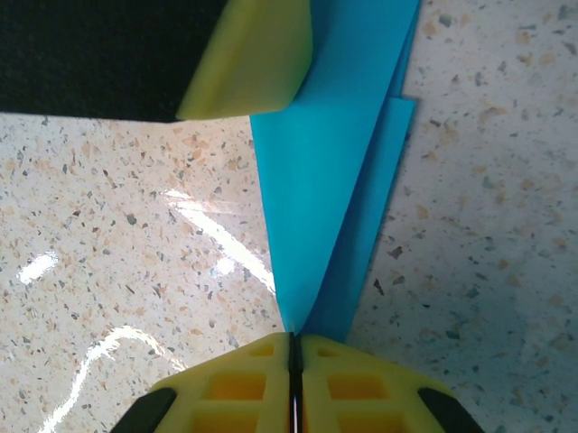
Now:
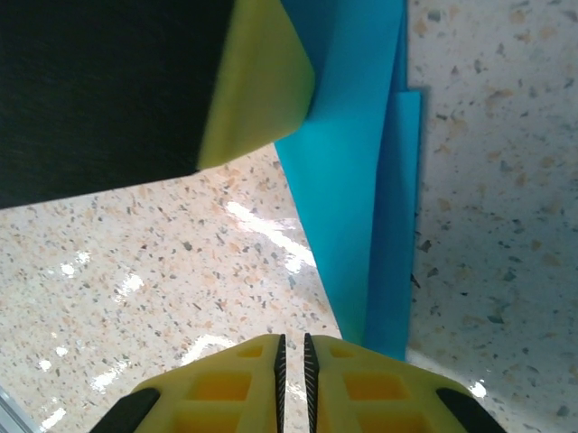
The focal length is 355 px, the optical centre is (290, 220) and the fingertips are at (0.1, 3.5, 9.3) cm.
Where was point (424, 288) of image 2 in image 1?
[387, 295]
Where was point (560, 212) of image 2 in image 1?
[530, 235]
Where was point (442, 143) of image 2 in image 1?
[431, 150]
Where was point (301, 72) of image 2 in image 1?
[303, 42]
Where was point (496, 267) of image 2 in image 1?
[462, 282]
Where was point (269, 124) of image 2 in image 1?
[261, 91]
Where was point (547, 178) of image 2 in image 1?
[525, 200]
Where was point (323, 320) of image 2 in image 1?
[274, 319]
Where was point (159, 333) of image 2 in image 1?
[76, 315]
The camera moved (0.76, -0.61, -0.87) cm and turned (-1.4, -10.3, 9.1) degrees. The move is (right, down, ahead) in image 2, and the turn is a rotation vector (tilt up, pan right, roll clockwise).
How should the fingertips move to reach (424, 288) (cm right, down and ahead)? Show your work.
Same point in image 1: (387, 295)
Lens distortion: small
With the camera's turn undone = (387, 295) rotated by (1.4, 10.3, -9.1) degrees = (470, 268)
Parallax in x = 470 - 424 = 46 px
Pixels from centre = 470 - 290 = 180 px
Depth = (focal length * move right - pixels from centre * move ahead) / parallax = (355 * 0.76 - 180 * (-0.87)) / 46 = (269.8 - (-156.6)) / 46 = 426.4 / 46 = 9.3 cm
Right of the camera = (x - centre x) * depth / focal length = (424 - 290) * 9.3 / 355 = 3.5 cm
Down from the camera = (y - centre y) * depth / focal length = (288 - 220) * 9.3 / 355 = 1.8 cm
Offset = (right, down, depth) - fingertips = (3.5, 1.8, 9.3) - (0.1, 3.5, 9.3) = (3.4, -1.7, 0.0) cm
Would closing now pinch that exact spot? maybe
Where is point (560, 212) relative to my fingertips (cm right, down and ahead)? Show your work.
Same point in image 1: (530, 235)
Lens distortion: small
With the camera's turn undone = (530, 235) rotated by (1.4, 10.3, -9.1) degrees = (636, 178)
Parallax in x = 636 - 560 = 76 px
Pixels from centre = 636 - 290 = 346 px
Depth = (focal length * move right - pixels from centre * move ahead) / parallax = (355 * 0.76 - 346 * (-0.87)) / 76 = (269.8 - (-301.02)) / 76 = 570.82 / 76 = 7.5 cm
Right of the camera = (x - centre x) * depth / focal length = (560 - 290) * 7.5 / 355 = 5.7 cm
Down from the camera = (y - centre y) * depth / focal length = (212 - 220) * 7.5 / 355 = -0.2 cm
Offset = (right, down, depth) - fingertips = (5.7, -0.2, 7.5) - (0.1, 3.5, 9.3) = (5.6, -3.7, -1.8) cm
Would closing now pinch that exact spot? no
